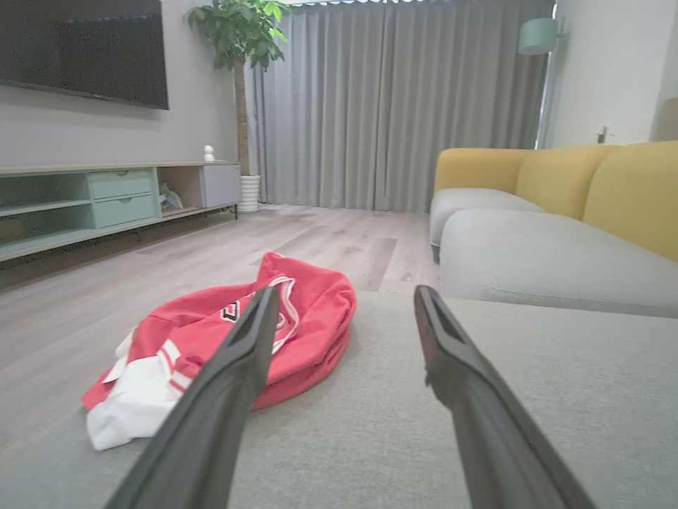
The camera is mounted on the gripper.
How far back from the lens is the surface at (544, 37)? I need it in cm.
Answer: 273 cm
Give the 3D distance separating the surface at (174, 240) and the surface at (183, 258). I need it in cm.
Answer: 48 cm
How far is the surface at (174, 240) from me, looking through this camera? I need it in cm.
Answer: 235 cm
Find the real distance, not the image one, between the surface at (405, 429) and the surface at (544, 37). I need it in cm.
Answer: 348 cm
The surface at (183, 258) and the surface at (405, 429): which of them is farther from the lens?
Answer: The surface at (183, 258)
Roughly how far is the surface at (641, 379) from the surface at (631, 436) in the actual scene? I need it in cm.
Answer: 9 cm
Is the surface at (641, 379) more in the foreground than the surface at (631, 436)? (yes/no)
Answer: No
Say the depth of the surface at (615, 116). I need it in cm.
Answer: 192 cm
